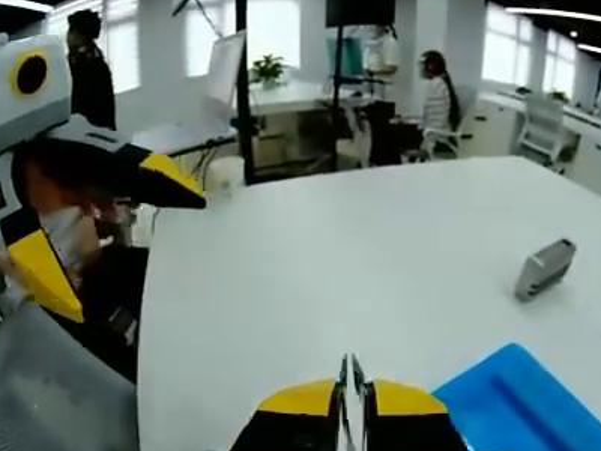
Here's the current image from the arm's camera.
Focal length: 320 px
* **pixel of the container:** x=535, y=433
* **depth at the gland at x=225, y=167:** not in frame
* **the point at x=232, y=72 depth value:** 653 millimetres
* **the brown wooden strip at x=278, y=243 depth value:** brown wooden strip not visible
* **the point at x=111, y=203 observed depth:** 194 millimetres
